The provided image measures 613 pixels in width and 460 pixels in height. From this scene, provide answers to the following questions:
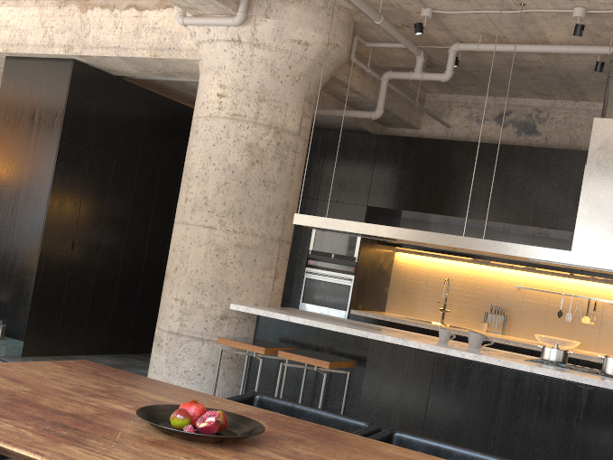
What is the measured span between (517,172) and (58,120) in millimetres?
4771

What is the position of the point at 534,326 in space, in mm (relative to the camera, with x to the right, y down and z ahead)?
(2660, 1124, 9165)

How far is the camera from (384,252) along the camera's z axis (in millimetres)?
9879

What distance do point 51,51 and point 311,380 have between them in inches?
168

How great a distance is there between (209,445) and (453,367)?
3.46 metres

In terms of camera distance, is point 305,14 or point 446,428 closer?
point 446,428

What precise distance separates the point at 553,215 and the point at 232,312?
11.7ft

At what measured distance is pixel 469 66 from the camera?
342 inches

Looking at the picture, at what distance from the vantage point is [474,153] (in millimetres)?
8737

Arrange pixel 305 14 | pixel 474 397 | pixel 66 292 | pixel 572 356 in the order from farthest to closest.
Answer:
pixel 66 292
pixel 572 356
pixel 305 14
pixel 474 397

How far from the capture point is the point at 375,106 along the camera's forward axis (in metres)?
9.29

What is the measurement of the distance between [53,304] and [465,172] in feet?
15.0

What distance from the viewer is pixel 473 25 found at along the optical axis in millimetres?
7338

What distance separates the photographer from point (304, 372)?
21.1 ft

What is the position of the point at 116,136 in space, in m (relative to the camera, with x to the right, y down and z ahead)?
(-2.05, -1.00, 8.84)

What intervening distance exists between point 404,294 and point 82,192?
13.3 feet

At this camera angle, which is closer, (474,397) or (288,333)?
(474,397)

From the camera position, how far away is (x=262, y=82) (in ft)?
22.8

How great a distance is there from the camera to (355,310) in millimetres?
9256

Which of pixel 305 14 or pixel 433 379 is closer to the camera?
pixel 433 379

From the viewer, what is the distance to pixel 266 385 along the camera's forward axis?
22.6 feet

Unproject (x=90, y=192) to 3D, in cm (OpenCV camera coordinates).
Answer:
(-227, -40, 862)

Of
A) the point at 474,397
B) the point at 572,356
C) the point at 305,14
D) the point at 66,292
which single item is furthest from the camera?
the point at 66,292
